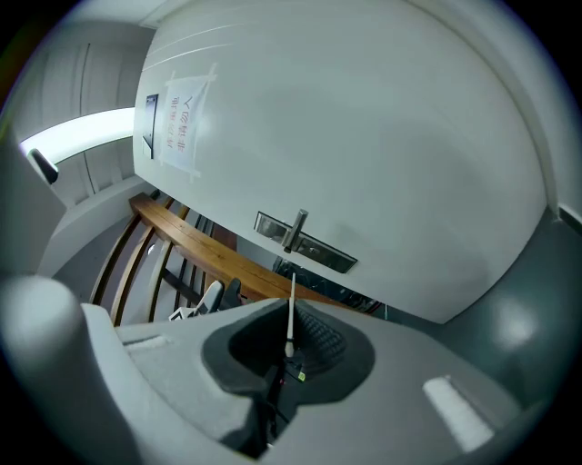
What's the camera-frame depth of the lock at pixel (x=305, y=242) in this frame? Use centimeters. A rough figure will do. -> 39
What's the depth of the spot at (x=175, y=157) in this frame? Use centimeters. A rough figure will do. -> 37
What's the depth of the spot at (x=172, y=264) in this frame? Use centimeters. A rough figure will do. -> 171
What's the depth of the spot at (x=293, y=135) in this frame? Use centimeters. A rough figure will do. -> 26
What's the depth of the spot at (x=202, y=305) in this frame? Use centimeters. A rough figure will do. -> 23
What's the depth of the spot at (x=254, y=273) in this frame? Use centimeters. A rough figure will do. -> 68
